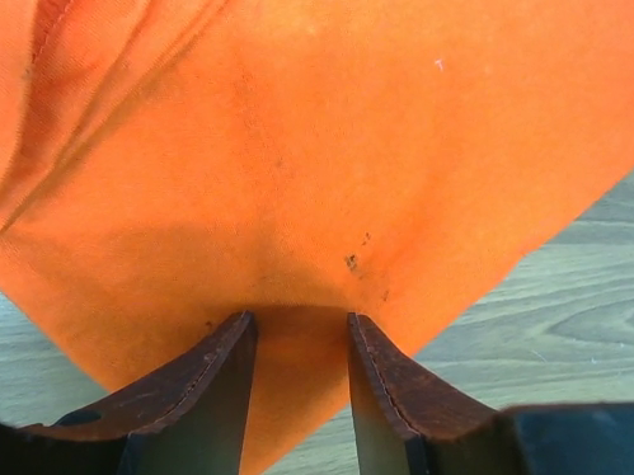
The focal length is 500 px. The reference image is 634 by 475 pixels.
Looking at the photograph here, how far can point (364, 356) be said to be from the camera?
4.11 inches

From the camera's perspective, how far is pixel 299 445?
17.1 cm

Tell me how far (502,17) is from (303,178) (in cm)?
7.8

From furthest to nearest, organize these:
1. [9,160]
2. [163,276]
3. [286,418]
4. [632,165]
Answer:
[632,165] → [286,418] → [163,276] → [9,160]

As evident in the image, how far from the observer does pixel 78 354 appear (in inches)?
5.17

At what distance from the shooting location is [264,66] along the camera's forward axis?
0.13 metres

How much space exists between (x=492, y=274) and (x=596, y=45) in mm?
83

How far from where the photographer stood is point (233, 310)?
0.14 m

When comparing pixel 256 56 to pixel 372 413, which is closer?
pixel 372 413

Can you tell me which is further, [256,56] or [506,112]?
[506,112]

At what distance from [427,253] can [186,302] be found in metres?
0.08

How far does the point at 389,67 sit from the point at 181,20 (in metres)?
0.06

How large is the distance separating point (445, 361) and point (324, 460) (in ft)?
0.19

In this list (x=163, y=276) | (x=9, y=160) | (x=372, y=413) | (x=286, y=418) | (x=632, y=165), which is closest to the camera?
(x=372, y=413)

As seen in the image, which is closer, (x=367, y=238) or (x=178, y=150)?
(x=178, y=150)

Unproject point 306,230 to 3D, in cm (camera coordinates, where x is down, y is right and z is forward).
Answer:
(-0.2, -0.3, 14.6)

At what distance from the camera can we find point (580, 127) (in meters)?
0.17

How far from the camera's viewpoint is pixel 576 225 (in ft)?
0.61

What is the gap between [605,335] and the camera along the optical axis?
0.683 feet

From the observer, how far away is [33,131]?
11.3 cm

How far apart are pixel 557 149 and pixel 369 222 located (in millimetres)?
74

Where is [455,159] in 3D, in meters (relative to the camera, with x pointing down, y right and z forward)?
(-0.024, 0.043, 0.156)

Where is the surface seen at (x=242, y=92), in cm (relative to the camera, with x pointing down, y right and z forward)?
(-3.7, -1.9, 13.1)
